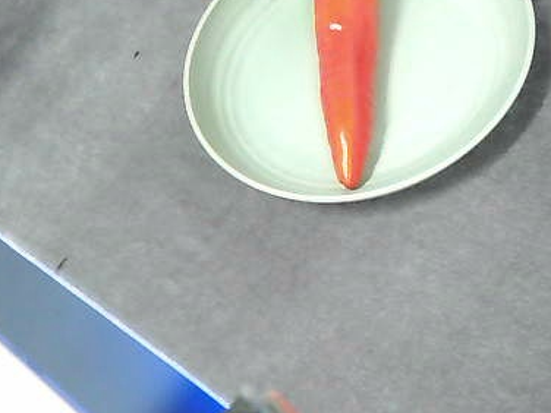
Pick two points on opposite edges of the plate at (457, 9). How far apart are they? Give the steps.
Physical size: about 19.8 cm
Opposite edges: (185, 94), (533, 43)
Size in pixels = sqrt((533 - 185)^2 + (94 - 43)^2) = 352 px
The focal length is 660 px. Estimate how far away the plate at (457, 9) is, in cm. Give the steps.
Depth = focal length * physical size / size in pixels = 660 * 19.8 / 352 = 37.1 cm
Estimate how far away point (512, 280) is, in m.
0.328
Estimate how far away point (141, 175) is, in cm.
41.8
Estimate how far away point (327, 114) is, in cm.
36.8
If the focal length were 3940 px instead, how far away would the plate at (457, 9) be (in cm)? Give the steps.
Depth = focal length * physical size / size in pixels = 3940 * 19.8 / 352 = 221.6 cm
